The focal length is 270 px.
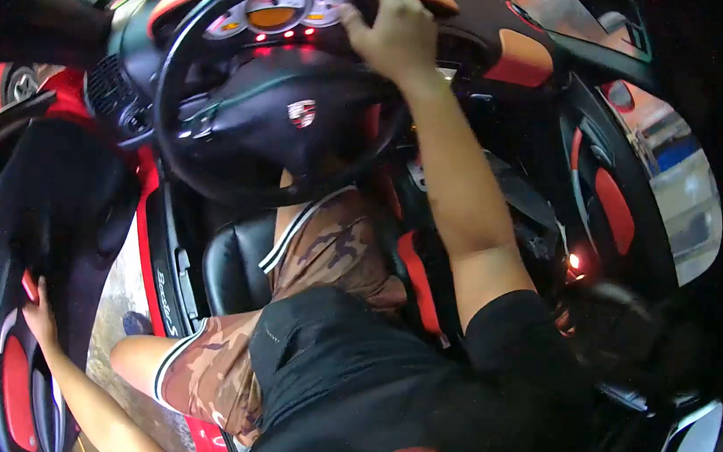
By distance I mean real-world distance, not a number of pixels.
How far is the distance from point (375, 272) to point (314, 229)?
155 mm

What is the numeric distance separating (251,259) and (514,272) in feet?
1.695

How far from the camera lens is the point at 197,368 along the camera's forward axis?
1.234 feet

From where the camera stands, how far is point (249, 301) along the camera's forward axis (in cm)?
55.8

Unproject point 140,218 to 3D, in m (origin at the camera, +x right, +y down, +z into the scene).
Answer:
(-0.721, -0.031, 0.669)

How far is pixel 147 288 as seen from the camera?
609 millimetres

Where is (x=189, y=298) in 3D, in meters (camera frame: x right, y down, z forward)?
(-0.441, 0.180, 0.576)

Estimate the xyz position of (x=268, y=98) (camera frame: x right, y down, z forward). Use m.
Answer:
(-0.115, -0.159, 0.297)

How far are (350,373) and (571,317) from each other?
696 mm

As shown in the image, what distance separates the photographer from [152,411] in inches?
25.51

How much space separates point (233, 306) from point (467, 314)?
1.577 ft

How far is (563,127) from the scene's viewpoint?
80.1 centimetres

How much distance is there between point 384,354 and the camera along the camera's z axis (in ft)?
1.040

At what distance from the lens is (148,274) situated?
0.613 meters

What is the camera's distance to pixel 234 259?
1.834 feet

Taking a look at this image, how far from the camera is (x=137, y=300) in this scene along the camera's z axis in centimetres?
114.8
